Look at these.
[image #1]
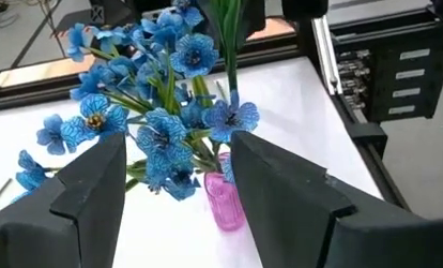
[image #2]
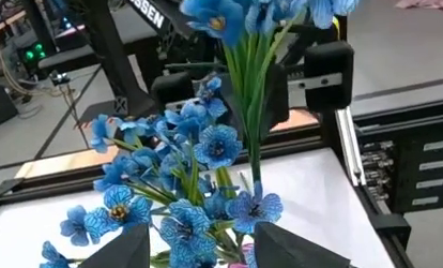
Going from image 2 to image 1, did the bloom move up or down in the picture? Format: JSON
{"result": "up"}
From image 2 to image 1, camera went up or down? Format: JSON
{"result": "down"}
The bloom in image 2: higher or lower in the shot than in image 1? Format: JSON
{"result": "lower"}
